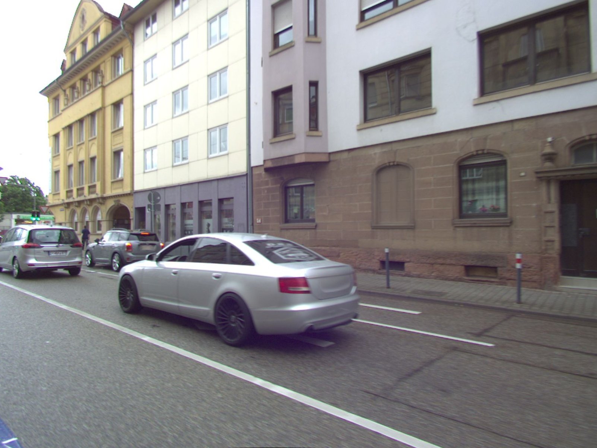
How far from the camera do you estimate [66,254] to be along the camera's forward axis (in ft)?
36.2

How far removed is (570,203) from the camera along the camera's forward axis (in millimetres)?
9398

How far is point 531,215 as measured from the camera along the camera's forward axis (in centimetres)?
952

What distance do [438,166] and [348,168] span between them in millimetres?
2992

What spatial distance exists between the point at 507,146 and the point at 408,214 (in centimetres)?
324

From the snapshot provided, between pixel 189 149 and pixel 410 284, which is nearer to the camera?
pixel 410 284

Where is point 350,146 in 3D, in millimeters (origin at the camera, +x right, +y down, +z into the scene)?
(1744, -2546, 12718)

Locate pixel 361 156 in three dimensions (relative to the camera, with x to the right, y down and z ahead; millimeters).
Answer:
(2077, -2160, 12501)

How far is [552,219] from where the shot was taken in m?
9.21

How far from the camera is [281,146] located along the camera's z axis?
45.3 feet

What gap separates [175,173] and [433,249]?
13.9m

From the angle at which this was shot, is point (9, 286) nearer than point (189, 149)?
Yes

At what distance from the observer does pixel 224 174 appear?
1684cm

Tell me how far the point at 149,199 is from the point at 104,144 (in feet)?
24.5

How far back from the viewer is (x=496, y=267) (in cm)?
1013

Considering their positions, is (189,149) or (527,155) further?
(189,149)

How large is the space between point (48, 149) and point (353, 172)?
32.2 meters

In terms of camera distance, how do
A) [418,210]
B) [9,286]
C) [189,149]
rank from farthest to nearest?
[189,149] → [418,210] → [9,286]

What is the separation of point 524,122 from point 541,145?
2.38 feet

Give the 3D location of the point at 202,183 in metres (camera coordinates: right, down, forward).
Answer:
(-4.70, -1.92, 17.84)

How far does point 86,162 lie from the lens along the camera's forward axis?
2665cm

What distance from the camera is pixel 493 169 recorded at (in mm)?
10690

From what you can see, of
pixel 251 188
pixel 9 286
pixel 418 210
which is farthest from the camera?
pixel 251 188
